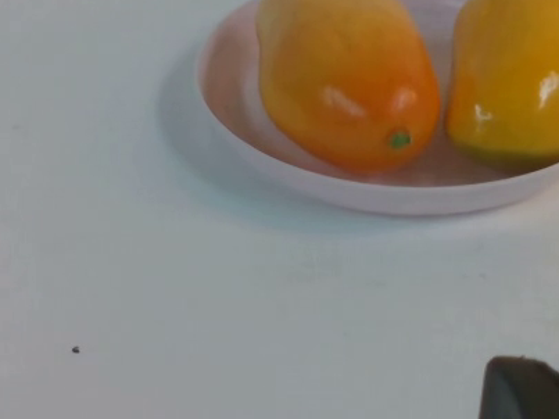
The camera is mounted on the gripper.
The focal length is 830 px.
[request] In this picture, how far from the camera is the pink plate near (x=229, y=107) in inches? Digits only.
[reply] 14.6
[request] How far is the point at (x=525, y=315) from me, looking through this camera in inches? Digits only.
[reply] 11.3
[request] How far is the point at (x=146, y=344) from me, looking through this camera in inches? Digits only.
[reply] 11.1
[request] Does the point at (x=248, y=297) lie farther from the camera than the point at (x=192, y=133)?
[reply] No
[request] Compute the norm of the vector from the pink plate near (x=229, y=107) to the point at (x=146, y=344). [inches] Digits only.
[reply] 5.1
